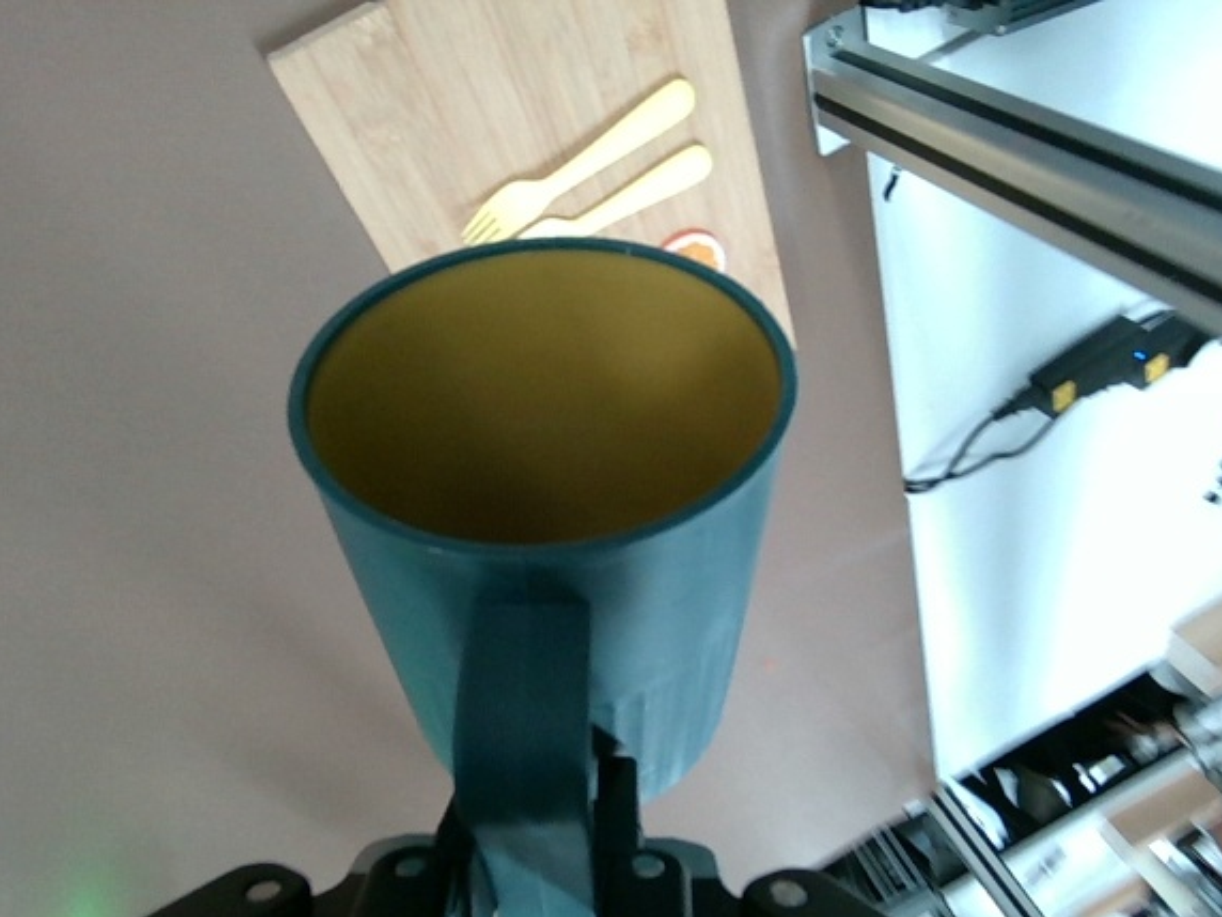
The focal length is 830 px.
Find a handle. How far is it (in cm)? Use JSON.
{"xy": [667, 105], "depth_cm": 47.7}
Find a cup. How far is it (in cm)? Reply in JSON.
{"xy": [539, 426], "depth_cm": 17.6}
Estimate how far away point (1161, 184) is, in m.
0.341
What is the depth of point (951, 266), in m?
0.668
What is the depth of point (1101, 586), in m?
1.147
